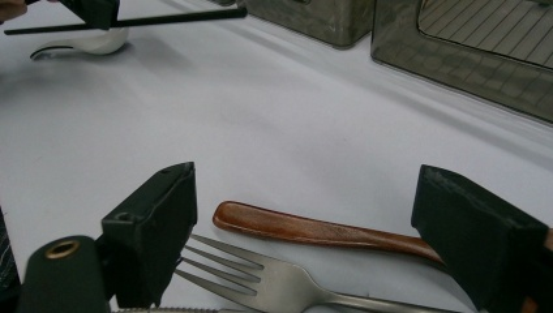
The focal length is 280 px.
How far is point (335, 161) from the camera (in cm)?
16.7
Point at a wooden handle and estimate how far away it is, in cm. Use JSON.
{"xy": [239, 218], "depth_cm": 14.7}
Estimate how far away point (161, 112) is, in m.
0.23
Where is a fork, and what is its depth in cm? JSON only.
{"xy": [283, 287], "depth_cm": 12.7}
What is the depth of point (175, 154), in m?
0.19
